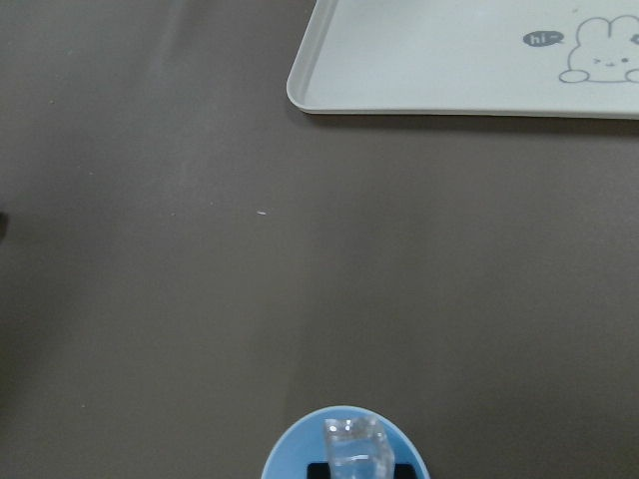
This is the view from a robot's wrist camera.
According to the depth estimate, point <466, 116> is 35 cm from the camera.
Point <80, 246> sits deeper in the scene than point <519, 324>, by 15 cm.
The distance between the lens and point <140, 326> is 37 cm.
